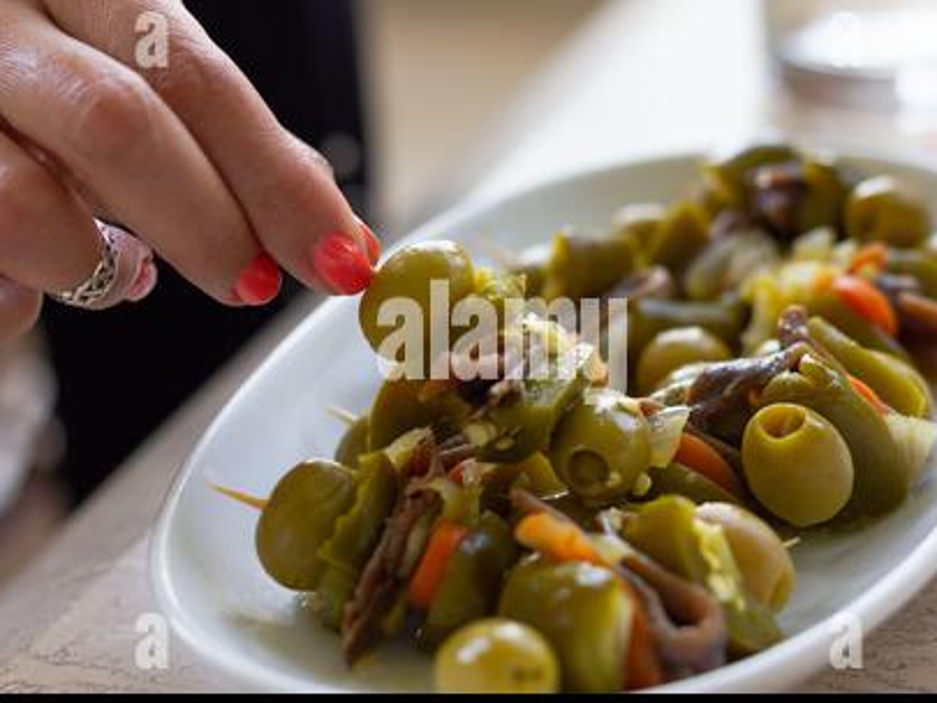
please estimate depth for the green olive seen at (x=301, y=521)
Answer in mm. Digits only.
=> 395
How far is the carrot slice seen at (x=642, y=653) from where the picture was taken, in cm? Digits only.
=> 36.0
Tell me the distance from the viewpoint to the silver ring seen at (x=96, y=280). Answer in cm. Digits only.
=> 40.4
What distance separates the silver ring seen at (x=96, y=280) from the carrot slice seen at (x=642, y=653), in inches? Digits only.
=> 4.6
